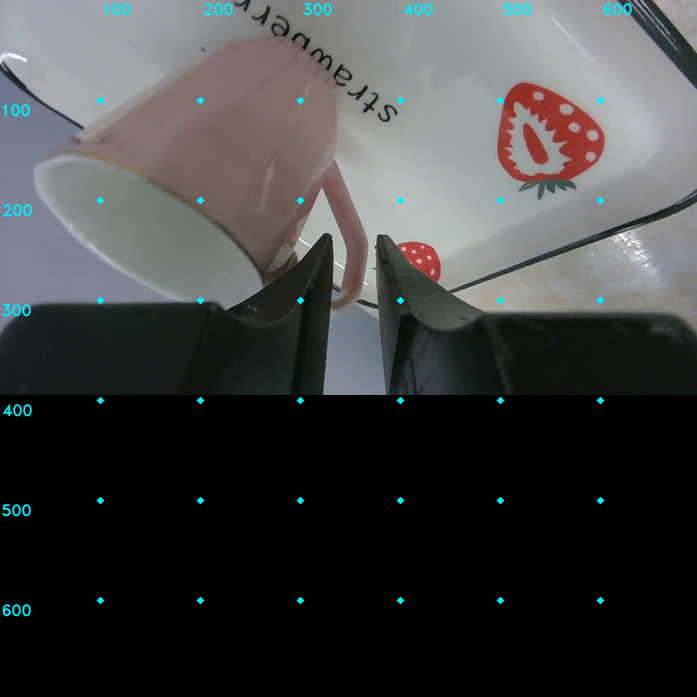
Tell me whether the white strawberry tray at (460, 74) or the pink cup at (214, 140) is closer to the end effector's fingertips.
That's the pink cup.
